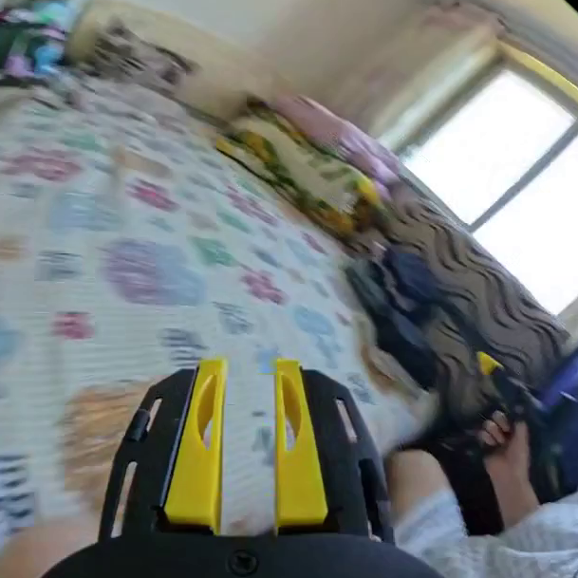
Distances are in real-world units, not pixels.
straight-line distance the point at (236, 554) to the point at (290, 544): 0.012 metres
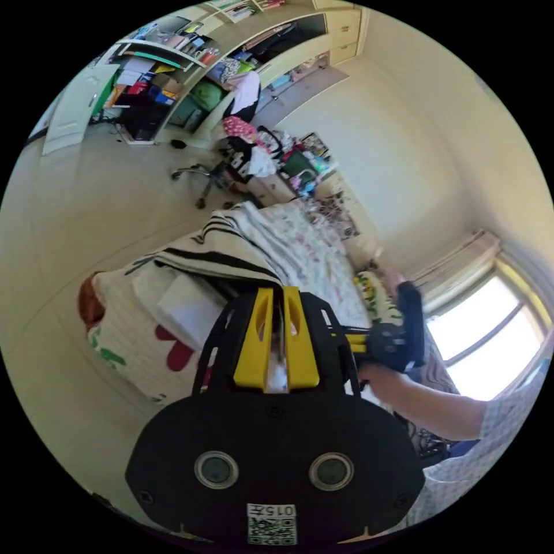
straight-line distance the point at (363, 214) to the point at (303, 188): 0.981 metres
